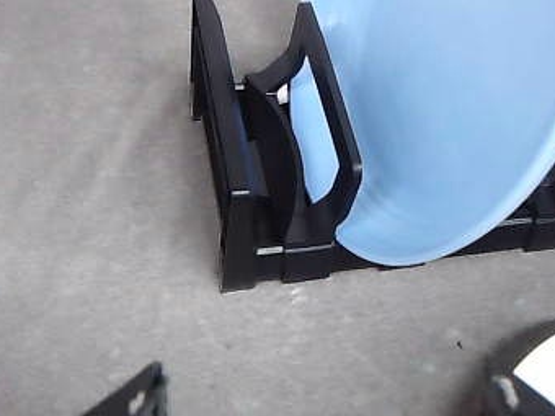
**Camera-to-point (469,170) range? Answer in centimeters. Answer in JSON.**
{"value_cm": 30.7}

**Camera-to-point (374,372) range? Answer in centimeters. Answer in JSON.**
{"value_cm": 34.2}

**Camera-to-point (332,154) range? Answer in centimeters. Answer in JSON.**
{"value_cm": 38.1}

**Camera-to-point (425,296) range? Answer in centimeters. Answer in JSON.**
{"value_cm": 36.8}

